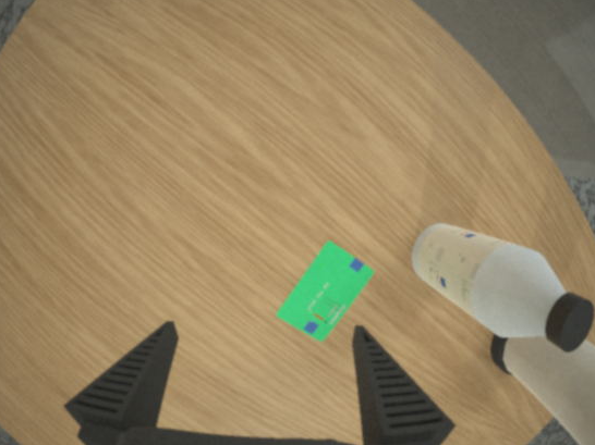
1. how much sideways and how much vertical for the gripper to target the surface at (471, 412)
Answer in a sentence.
Move 9.6 in to the right and 10.7 in down to align with the surface at (471, 412).
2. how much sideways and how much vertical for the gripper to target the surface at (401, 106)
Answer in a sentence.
Move 4.2 in to the right and 2.3 in up to align with the surface at (401, 106).
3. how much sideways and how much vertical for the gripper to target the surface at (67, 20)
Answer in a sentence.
Move 9.3 in to the left and 6.9 in up to align with the surface at (67, 20).
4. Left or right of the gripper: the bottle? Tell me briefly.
Right!
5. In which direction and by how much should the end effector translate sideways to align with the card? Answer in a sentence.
It's 1.6 in to the right.
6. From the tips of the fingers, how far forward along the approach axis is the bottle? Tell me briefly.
2.1 in forward.
